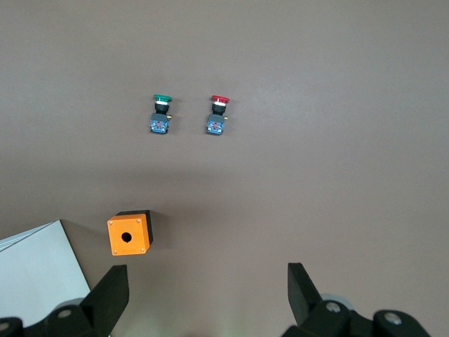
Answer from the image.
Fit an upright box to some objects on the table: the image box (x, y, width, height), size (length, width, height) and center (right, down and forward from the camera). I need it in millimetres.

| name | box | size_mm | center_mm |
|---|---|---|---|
| orange box | [107, 210, 46, 46] | [86, 79, 63] | [-201, 135, 598] |

